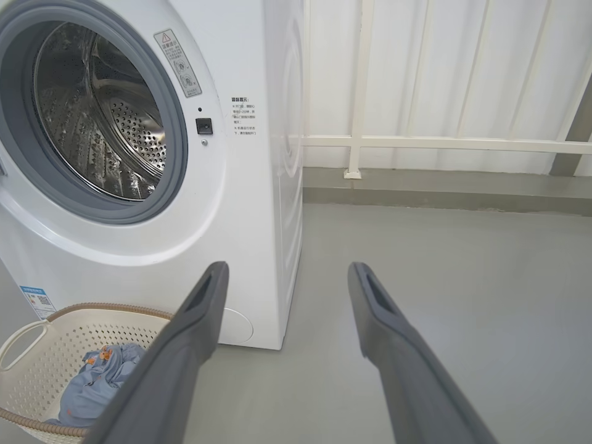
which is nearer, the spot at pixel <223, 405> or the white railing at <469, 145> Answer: For the spot at pixel <223, 405> versus the white railing at <469, 145>, closer to the camera is the spot at pixel <223, 405>.
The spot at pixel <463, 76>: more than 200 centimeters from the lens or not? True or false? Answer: False
